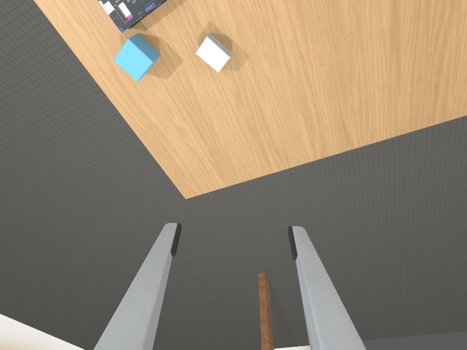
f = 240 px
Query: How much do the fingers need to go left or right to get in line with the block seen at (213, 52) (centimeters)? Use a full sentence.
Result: I need to move sideways to line up with the block seen at (213, 52), and the move is 3.6 cm to the left.
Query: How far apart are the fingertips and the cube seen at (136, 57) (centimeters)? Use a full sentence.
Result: Right now, the cube seen at (136, 57) is 32.3 cm from the gripper tips.
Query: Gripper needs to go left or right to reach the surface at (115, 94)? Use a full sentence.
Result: The surface at (115, 94) lies to the gripper's left.
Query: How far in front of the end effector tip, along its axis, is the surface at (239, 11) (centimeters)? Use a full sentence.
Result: Along the tool axis, the surface at (239, 11) sits beyond the tool tip by 32.9 cm.
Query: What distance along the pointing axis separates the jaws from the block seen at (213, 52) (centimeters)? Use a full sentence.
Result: Looking down the gripper's axis, the fingertips are behind the block seen at (213, 52) by 29.9 cm.
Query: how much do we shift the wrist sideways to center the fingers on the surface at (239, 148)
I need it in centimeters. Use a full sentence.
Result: The left-right offset of the surface at (239, 148) with respect to the end effector is 0.4 cm to the right.
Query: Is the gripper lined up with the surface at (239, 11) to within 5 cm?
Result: No
